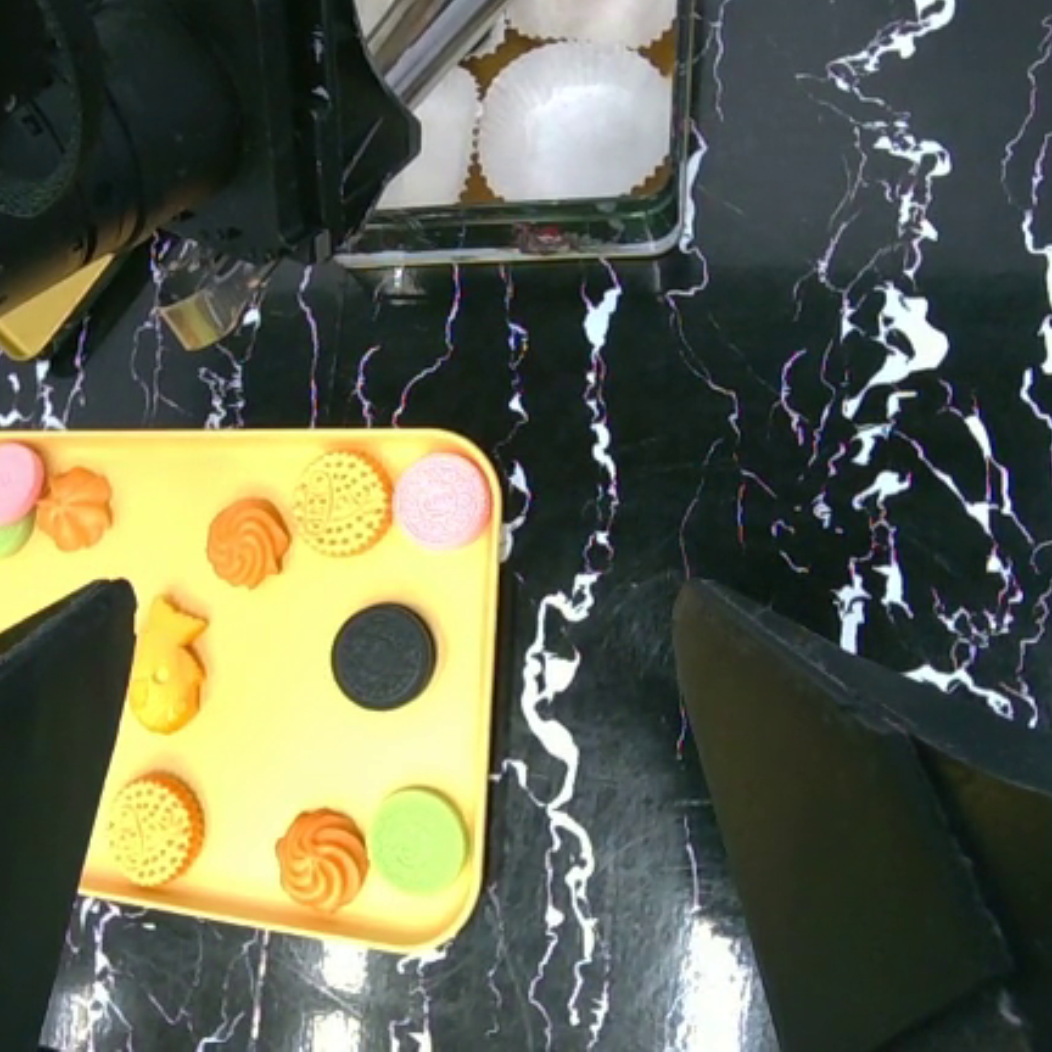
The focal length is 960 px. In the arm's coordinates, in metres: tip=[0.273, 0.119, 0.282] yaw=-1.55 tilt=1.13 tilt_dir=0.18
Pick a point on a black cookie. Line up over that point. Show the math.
Black cookie: at (383, 656)
Going straight down, the gripper lands at: (620, 667)
Error right in the image ~ -0.099 m
Error up in the image ~ 0.007 m
Image right, in the arm's axes = (cos(yaw), sin(yaw)) = (cos(-1.55), sin(-1.55)) = (0.021, -1.000)
Image up, in the arm's axes = (-sin(yaw), cos(yaw)) = (1.000, 0.021)
Move = error right * image right + error up * image up = -0.099 * (0.021, -1.000) + 0.007 * (1.000, 0.021) = (0.005, 0.099) m
Target = tip + move = (0.273, 0.119) + (0.005, 0.099) = (0.278, 0.218) m
Distance to move = sqrt(0.005**2 + 0.099**2) = 0.099 m
Lined up before moving (within 0.02 m)? 0.099 >= 0.02, so no
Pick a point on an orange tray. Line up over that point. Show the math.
Orange tray: at (271, 717)
Going straight down, the gripper lands at: (620, 667)
Error right in the image ~ -0.158 m
Error up in the image ~ -0.019 m
Image right, in the arm's axes = (cos(yaw), sin(yaw)) = (cos(-1.55), sin(-1.55)) = (0.021, -1.000)
Image up, in the arm's axes = (-sin(yaw), cos(yaw)) = (1.000, 0.021)
Move = error right * image right + error up * image up = -0.158 * (0.021, -1.000) + (-0.019) * (1.000, 0.021) = (-0.022, 0.158) m
Target = tip + move = (0.273, 0.119) + (-0.022, 0.158) = (0.251, 0.277) m
Distance to move = sqrt((-0.022)**2 + 0.158**2) = 0.160 m
Lined up before moving (within 0.02 m)? 0.160 >= 0.02, so no
